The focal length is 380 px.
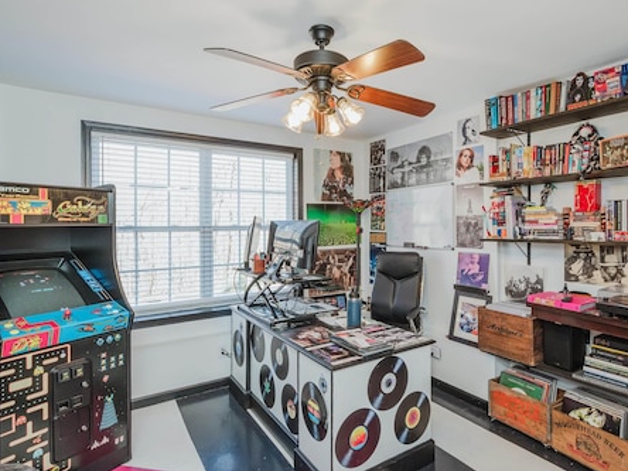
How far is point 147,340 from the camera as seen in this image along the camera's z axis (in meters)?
3.39

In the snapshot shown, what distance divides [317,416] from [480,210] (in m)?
2.14

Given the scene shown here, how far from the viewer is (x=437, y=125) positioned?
139 inches

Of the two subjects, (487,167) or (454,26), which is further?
(487,167)

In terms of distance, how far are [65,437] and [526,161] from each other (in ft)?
11.3

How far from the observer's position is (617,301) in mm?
2034

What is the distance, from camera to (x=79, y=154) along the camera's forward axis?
10.5 feet

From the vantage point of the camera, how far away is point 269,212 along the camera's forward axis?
4083 mm

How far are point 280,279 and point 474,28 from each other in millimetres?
1990

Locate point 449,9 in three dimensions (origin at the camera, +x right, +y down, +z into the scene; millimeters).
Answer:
(658, -1092, 1744)

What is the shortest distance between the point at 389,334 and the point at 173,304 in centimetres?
216

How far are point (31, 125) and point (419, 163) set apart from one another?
3252 millimetres

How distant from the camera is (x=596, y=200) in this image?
2.34m

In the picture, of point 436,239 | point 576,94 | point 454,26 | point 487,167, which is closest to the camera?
point 454,26

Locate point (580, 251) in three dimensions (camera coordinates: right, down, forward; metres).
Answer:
(1.89, 0.11, 2.48)

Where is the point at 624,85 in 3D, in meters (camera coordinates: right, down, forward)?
(1.89, -0.91, 2.08)

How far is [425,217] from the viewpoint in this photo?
3.70 meters

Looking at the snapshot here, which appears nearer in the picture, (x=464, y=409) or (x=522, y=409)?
(x=522, y=409)

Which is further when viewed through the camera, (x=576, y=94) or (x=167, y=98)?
(x=167, y=98)

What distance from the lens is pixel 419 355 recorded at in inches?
88.8

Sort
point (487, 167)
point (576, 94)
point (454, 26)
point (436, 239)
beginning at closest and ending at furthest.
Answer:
point (454, 26), point (576, 94), point (487, 167), point (436, 239)

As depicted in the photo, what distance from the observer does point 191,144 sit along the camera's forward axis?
3672 mm

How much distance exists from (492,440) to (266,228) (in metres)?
2.68
